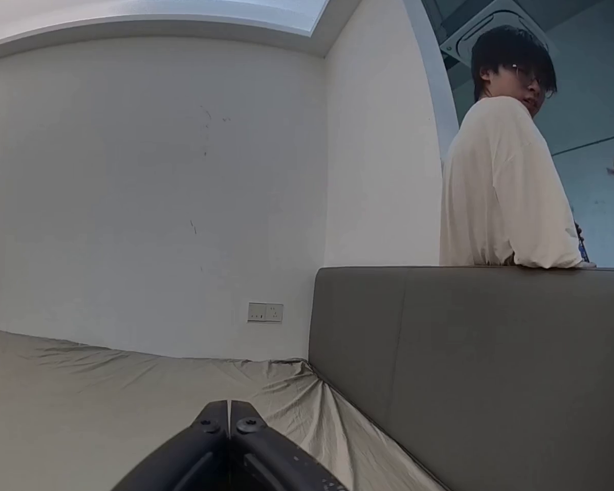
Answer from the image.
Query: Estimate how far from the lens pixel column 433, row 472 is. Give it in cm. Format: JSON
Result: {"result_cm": 51.2}
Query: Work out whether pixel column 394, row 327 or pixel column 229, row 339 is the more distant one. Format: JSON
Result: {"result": "pixel column 229, row 339"}
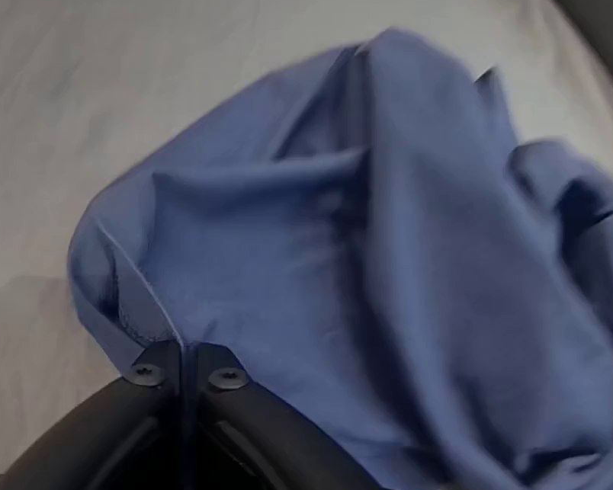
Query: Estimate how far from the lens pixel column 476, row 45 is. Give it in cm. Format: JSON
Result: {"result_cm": 41.0}
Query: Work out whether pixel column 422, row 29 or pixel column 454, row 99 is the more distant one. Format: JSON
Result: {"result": "pixel column 422, row 29"}
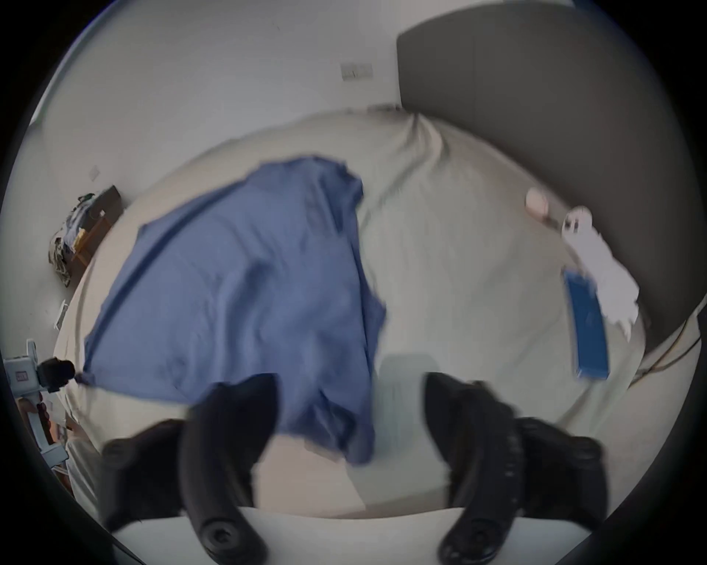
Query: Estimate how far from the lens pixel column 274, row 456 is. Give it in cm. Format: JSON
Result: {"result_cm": 11.8}
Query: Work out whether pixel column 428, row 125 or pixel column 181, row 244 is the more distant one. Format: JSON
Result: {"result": "pixel column 428, row 125"}
